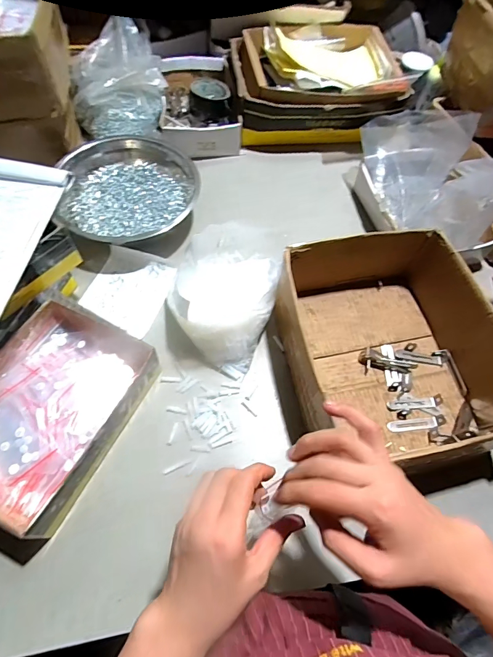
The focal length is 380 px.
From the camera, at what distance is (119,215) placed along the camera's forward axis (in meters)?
0.678

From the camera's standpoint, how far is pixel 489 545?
304 mm

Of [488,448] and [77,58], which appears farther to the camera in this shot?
[77,58]

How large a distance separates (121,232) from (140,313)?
150mm

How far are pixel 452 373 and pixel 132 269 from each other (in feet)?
1.774

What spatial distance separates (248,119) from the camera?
2.495 ft

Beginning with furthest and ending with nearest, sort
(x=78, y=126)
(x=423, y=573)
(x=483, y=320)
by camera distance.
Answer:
(x=78, y=126) → (x=483, y=320) → (x=423, y=573)

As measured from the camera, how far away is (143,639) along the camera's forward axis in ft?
0.964

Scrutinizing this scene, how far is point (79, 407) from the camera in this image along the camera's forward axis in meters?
0.496

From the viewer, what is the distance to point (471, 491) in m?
0.516

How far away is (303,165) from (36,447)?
2.269 ft

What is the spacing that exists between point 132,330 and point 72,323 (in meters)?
0.093

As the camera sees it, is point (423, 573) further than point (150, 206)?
No

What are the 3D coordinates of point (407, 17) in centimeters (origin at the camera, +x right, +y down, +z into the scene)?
(34.8, -67.4, 82.7)

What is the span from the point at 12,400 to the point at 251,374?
32.1 cm

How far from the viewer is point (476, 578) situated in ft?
0.948

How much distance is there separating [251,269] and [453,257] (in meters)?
0.291

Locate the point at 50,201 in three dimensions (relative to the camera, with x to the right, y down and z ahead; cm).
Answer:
(-25.6, -16.6, 49.8)

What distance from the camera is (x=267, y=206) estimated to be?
29.00 inches

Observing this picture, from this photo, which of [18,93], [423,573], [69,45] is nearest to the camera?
[423,573]

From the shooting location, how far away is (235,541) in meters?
0.299

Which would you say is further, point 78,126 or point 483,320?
point 78,126

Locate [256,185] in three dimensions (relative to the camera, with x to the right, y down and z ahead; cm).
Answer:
(1.9, -28.2, 75.0)
